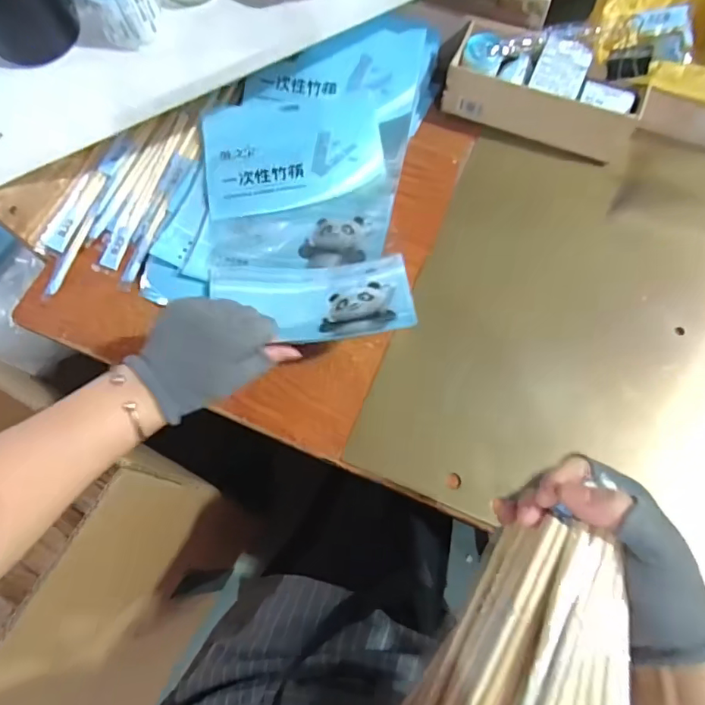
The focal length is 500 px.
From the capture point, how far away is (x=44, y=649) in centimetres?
45.9

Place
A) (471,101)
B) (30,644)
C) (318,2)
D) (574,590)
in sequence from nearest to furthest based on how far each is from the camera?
(574,590) < (30,644) < (318,2) < (471,101)

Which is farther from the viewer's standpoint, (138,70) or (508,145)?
(508,145)

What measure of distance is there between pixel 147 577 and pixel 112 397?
1.025ft

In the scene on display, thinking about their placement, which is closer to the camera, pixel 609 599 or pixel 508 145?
pixel 609 599

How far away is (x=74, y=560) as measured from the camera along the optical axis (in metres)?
0.496

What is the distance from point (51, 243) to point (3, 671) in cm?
40.1

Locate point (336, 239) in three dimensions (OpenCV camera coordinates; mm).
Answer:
(-16, -119, 524)

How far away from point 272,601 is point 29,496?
23.8cm

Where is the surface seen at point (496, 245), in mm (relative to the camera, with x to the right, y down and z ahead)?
(169, -125, 588)

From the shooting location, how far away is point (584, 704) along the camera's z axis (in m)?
0.247

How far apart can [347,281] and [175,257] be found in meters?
0.182

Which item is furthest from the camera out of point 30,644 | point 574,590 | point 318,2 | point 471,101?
point 471,101

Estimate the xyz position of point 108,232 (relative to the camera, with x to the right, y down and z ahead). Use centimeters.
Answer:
(-26.6, -13.1, 54.6)

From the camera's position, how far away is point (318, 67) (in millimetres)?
575

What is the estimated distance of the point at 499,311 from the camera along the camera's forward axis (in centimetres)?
59.0

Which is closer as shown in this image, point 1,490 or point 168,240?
point 1,490

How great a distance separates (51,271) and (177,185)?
0.536ft

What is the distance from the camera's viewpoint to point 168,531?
0.586m

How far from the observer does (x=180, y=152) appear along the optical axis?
0.569 meters

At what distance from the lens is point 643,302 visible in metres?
0.506

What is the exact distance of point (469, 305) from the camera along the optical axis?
23.86 inches

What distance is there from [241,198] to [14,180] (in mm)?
208
